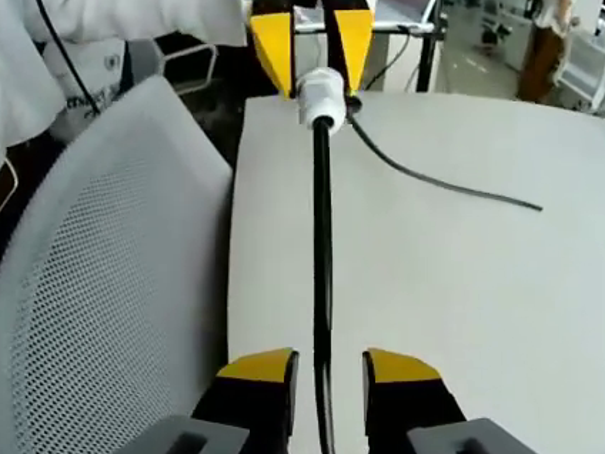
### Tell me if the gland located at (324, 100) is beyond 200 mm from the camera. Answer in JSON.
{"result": false}

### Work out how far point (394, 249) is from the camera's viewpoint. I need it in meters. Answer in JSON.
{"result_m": 0.302}

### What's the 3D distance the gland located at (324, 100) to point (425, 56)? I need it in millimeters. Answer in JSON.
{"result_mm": 678}

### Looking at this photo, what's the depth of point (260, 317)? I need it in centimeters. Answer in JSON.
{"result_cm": 25.8}

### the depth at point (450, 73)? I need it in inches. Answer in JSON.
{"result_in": 102.4}

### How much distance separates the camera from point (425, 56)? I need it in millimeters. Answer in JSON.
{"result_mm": 605}

